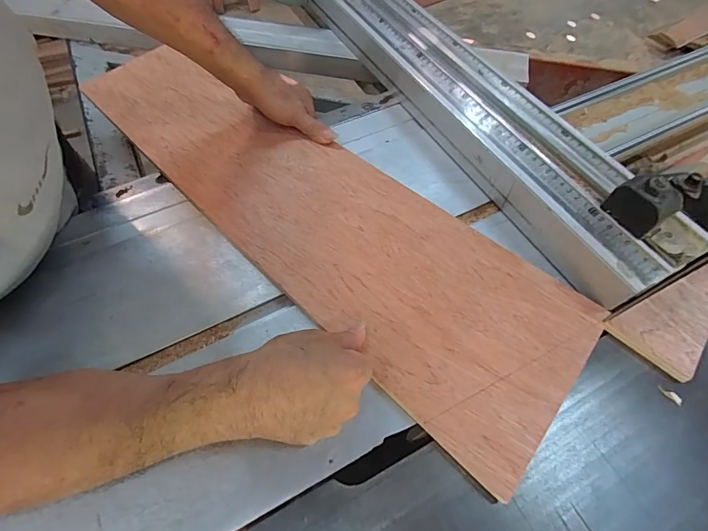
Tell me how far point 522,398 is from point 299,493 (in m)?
0.201

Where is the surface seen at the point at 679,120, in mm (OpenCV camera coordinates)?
(583, -263, 698)

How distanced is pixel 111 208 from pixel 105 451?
11.65 inches

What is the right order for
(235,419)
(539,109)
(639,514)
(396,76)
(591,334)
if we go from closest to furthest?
(235,419) → (639,514) → (591,334) → (539,109) → (396,76)

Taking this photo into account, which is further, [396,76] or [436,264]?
[396,76]

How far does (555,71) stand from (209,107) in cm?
113.5

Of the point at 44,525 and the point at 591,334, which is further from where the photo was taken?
the point at 591,334

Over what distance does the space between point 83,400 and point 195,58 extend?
364 millimetres

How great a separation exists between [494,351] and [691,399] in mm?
174

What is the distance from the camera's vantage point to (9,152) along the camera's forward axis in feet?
0.745

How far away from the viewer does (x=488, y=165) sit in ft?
1.464

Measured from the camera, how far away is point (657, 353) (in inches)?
14.59

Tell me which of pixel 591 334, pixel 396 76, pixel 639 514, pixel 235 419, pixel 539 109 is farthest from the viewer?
pixel 396 76

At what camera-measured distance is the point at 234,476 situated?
317 millimetres

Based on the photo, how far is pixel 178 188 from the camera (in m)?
0.453

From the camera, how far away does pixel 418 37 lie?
1.750 feet

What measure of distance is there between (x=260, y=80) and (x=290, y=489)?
1.414 ft

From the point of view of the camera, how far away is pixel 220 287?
0.402 metres

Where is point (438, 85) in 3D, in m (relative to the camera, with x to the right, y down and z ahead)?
(0.108, -0.232, 0.487)

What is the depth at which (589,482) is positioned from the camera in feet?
1.062

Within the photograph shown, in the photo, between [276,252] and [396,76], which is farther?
[396,76]

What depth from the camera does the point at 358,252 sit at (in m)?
0.413

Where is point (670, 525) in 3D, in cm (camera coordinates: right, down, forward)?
(24.1, 19.8, 31.2)
